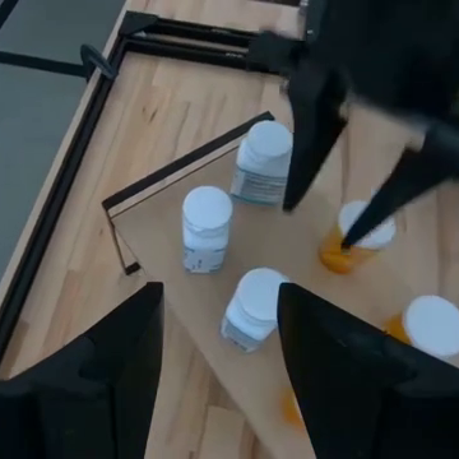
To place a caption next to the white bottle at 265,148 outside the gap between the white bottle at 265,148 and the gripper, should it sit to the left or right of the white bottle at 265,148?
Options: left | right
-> right
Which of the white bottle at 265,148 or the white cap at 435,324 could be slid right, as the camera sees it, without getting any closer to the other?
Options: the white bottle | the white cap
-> the white cap
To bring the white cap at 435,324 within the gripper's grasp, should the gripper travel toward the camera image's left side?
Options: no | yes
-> no
